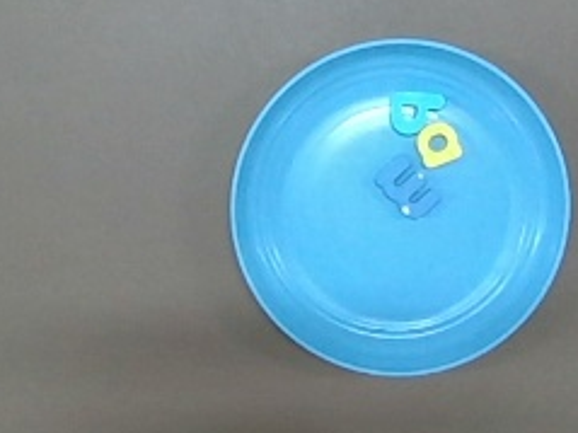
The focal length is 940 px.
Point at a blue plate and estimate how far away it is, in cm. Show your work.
Location: (400, 264)
Edge pixels: (281, 327), (520, 87)
Size in the image = √((520 - 281)² + (327 - 87)²) = 339 px
True size ≈ 19.7 cm
Depth = focal length × true size / size in the image = 940 × 19.7 / 339 = 54.6 cm
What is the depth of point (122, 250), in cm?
57.3
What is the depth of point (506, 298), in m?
0.558
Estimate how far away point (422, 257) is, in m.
0.565
